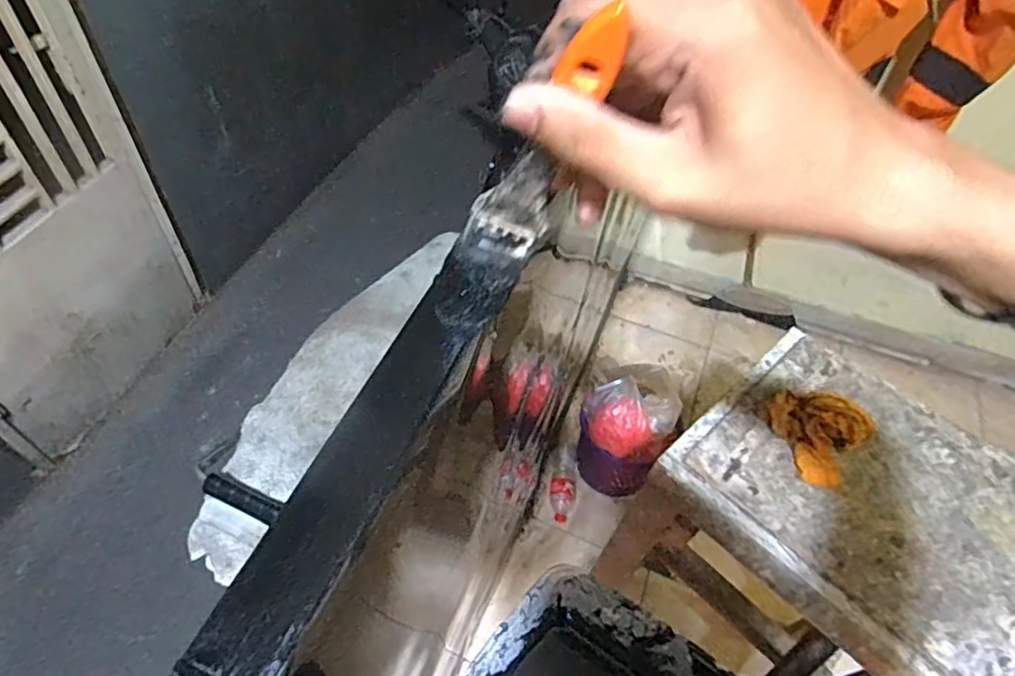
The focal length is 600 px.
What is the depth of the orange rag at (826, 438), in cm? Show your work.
Edges: (768, 425), (875, 425)
Actual size ≈ 15.6 cm
Apparent size = 875 - 768 = 107 px
Distance = focal length * actual size / apparent size = 600 * 15.6 / 107 = 87.5 cm
